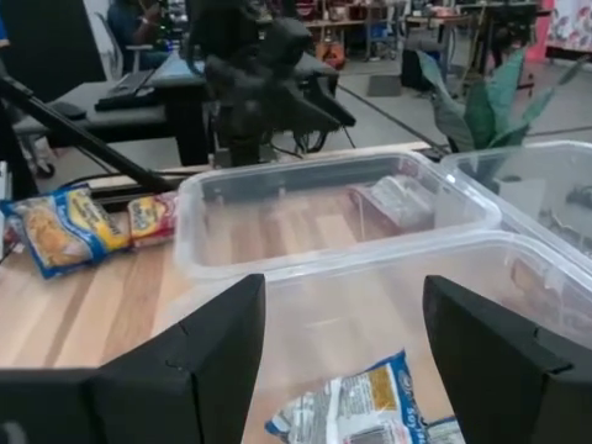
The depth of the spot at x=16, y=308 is 49.1 cm.
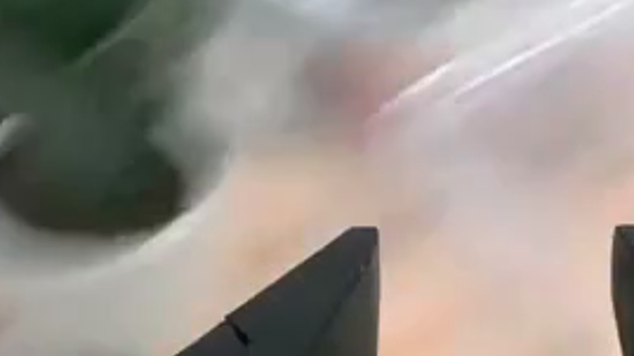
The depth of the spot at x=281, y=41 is 41.3 cm.
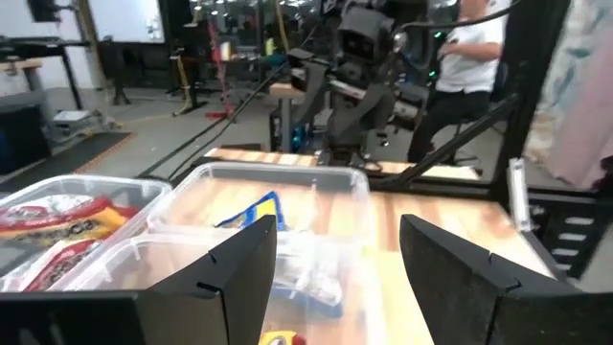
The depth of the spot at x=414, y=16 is 38.3 cm.
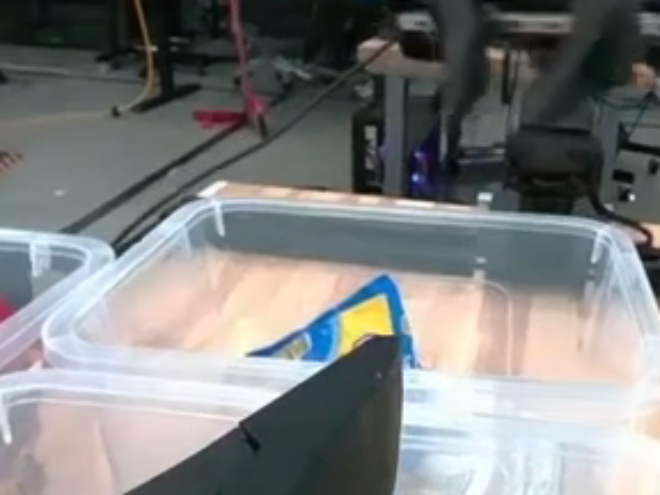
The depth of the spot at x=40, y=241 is 40.9 cm.
